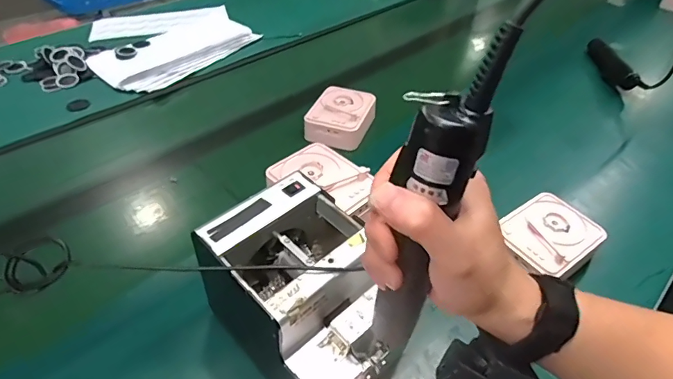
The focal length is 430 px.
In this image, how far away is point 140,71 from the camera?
0.854m

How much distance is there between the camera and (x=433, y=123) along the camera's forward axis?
0.213m

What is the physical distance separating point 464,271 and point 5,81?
979mm

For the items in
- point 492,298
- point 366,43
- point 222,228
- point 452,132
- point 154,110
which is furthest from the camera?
point 366,43

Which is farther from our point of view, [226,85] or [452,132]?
[226,85]

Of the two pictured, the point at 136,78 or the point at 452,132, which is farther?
the point at 136,78

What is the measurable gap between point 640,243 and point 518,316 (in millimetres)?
435

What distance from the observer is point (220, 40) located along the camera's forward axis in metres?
0.944

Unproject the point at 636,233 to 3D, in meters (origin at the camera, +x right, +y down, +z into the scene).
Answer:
(0.413, 0.061, 0.598)

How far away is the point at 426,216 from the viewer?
224mm

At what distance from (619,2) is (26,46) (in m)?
1.524

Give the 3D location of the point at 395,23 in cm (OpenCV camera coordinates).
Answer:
(20.8, -58.3, 152.5)

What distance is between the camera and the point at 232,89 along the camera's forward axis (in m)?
0.946

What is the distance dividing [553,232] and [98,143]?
0.754 m

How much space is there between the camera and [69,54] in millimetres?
871

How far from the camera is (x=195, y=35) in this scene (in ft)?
3.239

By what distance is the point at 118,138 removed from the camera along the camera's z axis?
807 millimetres

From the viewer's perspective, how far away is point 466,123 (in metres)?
0.210

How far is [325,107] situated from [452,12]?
37.09 inches

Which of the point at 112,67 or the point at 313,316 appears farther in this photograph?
the point at 112,67

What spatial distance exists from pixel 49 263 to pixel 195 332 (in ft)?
0.545

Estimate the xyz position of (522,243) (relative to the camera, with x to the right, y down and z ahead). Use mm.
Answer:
(228, 66, 533)

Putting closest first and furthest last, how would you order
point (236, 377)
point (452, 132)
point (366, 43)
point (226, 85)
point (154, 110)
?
point (452, 132)
point (236, 377)
point (154, 110)
point (226, 85)
point (366, 43)
